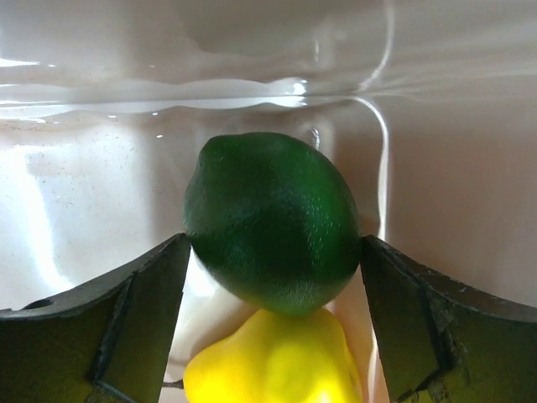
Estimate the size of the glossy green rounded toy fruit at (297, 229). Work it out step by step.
Actual size: about 7.5 cm
Endpoints: (186, 189), (360, 253)
Size in pixels = sqrt((360 - 186)^2 + (253 - 189)^2) = 185 px
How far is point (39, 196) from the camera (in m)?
0.140
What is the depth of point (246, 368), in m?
0.146
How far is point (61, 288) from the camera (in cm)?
15.3
